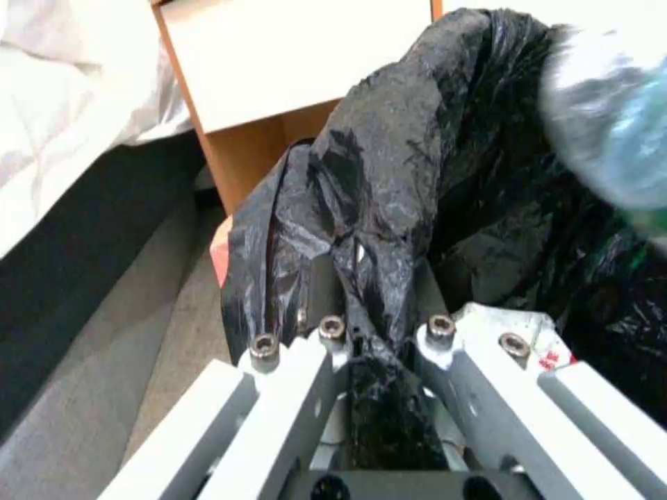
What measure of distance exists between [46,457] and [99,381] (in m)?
0.102

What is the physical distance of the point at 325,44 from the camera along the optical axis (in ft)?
1.476

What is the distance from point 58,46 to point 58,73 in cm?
2.1

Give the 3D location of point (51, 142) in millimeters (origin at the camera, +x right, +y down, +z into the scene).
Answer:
(-293, -84, 350)

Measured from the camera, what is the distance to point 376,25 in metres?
0.429

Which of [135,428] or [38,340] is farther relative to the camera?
[135,428]

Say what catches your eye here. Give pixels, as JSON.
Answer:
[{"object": "black liner bag", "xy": [389, 209]}]

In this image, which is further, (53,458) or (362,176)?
(53,458)

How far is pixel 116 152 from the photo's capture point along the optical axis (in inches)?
18.91

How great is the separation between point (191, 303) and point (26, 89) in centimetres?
47.3

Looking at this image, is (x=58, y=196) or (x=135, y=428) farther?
(x=135, y=428)

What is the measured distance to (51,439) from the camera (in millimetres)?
409

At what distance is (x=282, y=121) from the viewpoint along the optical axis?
84.8 centimetres

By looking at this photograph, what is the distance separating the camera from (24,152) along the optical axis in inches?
12.83

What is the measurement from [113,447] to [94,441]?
1.69 inches

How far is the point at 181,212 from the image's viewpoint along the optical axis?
856 mm

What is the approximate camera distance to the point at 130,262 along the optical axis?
52.4cm

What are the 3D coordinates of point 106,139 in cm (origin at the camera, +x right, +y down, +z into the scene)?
(-27.1, -9.9, 40.4)
